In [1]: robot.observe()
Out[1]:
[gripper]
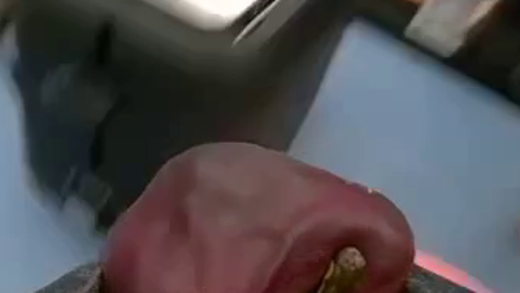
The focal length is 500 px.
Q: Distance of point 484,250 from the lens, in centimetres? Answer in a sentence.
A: It's roughly 40.3 cm from the lens.
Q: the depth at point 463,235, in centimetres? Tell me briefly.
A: Maybe 40.7 cm.
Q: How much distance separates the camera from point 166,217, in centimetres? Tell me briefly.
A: Looks like 8.8 cm.
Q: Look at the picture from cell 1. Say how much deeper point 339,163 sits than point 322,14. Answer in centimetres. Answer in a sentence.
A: Point 339,163 is 16.5 cm farther back.
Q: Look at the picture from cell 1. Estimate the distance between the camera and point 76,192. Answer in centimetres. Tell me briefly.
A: 26.6 cm.
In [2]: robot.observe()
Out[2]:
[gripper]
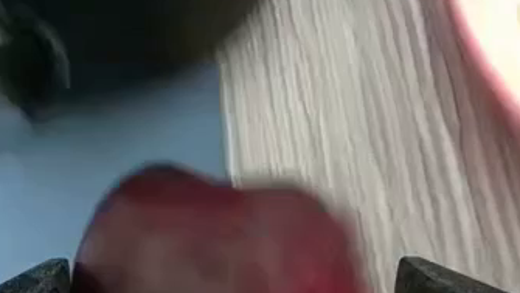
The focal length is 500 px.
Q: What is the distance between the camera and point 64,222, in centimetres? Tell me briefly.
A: Roughly 14.6 cm.
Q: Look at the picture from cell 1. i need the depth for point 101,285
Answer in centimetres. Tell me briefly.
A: Approximately 9.0 cm.
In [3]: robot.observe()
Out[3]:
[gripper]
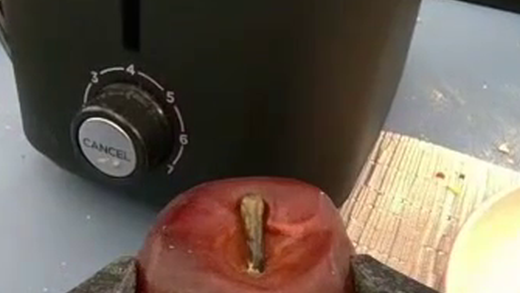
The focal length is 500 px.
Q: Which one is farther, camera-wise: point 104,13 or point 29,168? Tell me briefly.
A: Farther: point 29,168
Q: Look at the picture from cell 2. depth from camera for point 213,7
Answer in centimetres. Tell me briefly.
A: Looks like 13.3 cm.
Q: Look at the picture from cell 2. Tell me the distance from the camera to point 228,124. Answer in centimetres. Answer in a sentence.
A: Its depth is about 15.3 cm.
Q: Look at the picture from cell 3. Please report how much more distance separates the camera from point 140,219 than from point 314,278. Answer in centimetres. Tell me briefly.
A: Estimated 10.1 cm.
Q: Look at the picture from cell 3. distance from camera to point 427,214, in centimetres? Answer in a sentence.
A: I'd say 22.1 cm.
